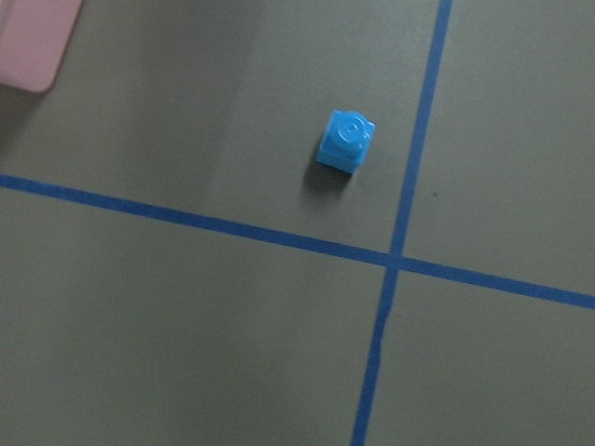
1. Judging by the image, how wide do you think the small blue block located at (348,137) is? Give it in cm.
3
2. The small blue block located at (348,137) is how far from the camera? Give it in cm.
33
